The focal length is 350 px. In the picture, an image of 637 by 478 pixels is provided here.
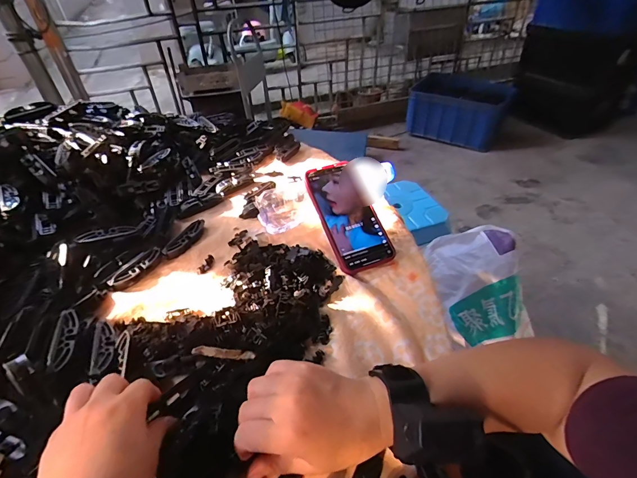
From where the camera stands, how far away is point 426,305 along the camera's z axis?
1.346 feet

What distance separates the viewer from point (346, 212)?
1.548 feet

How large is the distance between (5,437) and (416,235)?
104.3 cm

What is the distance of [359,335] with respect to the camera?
380mm

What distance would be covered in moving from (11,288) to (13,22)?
1.98 meters

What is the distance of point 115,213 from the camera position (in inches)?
19.58

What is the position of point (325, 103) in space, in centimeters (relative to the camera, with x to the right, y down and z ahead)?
(5.4, -108.4, 278.3)

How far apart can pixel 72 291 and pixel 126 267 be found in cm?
6.1

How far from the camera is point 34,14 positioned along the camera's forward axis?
164.4cm

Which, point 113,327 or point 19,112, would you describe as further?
point 19,112

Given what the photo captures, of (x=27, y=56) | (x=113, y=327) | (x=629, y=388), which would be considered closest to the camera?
(x=629, y=388)

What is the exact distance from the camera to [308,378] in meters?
0.28

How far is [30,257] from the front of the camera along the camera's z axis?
1.365 feet

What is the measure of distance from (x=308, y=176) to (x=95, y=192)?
307 millimetres

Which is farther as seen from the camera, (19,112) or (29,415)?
(19,112)

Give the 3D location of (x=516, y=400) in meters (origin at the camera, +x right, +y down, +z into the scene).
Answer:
(0.173, 0.140, 0.304)

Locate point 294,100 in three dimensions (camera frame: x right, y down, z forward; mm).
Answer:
(-182, -1045, 2628)

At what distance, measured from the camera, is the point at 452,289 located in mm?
884

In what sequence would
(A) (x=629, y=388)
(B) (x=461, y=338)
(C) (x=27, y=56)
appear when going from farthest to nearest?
(C) (x=27, y=56) > (B) (x=461, y=338) > (A) (x=629, y=388)

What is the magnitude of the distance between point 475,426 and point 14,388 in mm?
381

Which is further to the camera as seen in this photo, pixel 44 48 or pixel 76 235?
pixel 44 48

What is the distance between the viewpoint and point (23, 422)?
0.948ft

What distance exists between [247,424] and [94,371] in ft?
0.55
